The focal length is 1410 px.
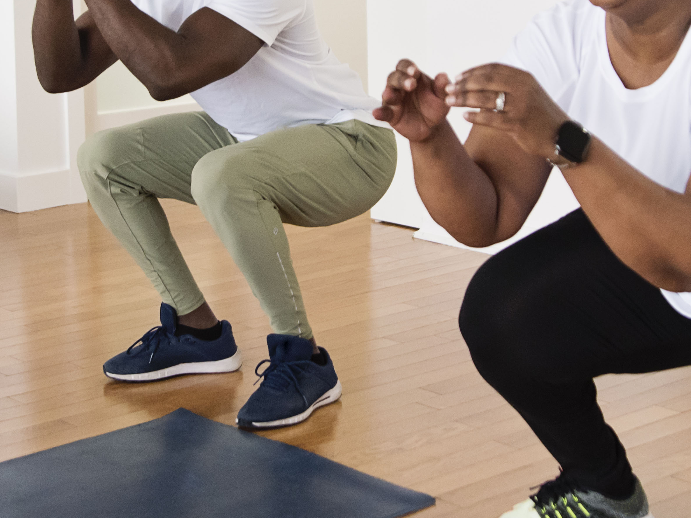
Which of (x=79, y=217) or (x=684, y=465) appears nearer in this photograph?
(x=684, y=465)

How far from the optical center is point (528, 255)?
1.90m

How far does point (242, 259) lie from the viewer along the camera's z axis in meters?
2.51

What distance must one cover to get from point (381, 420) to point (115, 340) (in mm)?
785

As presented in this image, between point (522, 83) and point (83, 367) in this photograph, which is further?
point (83, 367)

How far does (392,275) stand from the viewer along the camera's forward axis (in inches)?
144

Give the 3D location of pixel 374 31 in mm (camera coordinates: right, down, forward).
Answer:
(84, -669, 4145)

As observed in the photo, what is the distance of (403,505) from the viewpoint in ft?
7.07

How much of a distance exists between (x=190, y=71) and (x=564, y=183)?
166 cm

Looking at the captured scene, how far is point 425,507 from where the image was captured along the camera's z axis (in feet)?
7.07

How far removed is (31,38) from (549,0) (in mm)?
1429

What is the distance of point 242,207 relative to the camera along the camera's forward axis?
248cm

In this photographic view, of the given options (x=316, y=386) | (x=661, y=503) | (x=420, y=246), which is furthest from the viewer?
(x=420, y=246)

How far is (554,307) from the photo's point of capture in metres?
1.84

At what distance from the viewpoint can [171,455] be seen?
92.9 inches

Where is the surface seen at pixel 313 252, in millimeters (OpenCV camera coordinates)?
(-88, -18, 3914)

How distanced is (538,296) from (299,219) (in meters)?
0.88

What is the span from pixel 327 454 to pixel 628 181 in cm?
101

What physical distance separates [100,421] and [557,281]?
3.42 ft

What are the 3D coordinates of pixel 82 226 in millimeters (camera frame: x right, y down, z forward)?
(-814, -101, 4315)

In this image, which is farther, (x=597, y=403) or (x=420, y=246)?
(x=420, y=246)

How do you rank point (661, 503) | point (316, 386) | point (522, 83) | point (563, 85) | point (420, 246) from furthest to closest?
point (420, 246) → point (316, 386) → point (661, 503) → point (563, 85) → point (522, 83)

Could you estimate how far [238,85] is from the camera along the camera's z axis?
2.63m
